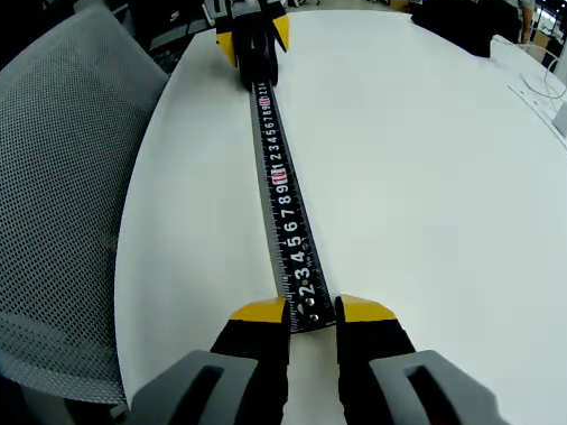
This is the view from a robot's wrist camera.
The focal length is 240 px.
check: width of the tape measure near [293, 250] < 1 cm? no
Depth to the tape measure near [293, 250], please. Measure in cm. 13.5
